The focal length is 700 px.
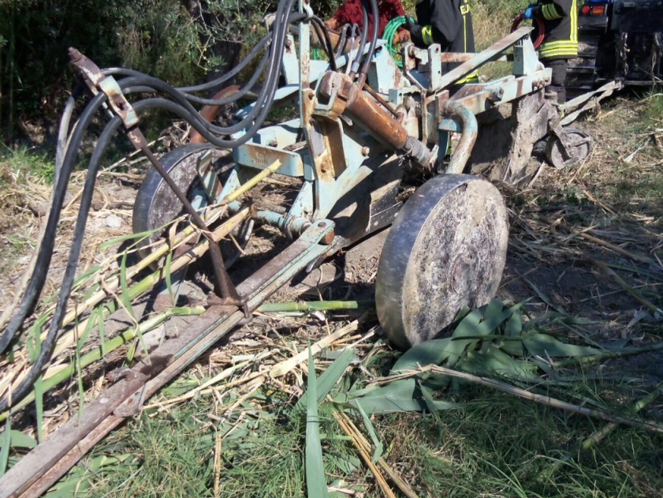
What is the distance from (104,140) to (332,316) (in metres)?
1.82

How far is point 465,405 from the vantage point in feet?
10.00

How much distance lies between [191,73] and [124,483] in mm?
5958

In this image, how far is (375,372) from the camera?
3381 mm

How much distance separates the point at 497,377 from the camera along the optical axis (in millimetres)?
3165

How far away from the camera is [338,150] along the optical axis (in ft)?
12.4

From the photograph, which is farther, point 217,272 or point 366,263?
point 366,263

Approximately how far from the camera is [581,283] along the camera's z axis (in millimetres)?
4279

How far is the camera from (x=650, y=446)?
277cm

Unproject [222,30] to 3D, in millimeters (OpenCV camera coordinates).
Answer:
(-863, -1735, 5512)

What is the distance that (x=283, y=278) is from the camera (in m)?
3.29

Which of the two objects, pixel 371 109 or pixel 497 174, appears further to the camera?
pixel 497 174

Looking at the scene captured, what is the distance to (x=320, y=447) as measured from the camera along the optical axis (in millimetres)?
2846

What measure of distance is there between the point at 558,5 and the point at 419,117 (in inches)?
113

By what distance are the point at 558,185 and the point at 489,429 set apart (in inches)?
127

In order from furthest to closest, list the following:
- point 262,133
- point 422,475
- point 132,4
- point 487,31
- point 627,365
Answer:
point 487,31 > point 132,4 > point 262,133 > point 627,365 > point 422,475

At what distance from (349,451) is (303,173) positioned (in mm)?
1515

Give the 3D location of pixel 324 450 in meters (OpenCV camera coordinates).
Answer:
(-0.03, 0.85, 2.97)

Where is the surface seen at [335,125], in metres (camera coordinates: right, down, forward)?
(0.02, -0.66, 3.70)

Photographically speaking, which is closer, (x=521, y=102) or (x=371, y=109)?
(x=371, y=109)

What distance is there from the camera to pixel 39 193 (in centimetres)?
553

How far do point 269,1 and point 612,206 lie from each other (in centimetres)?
389

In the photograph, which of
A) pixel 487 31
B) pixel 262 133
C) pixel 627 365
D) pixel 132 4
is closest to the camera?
pixel 627 365
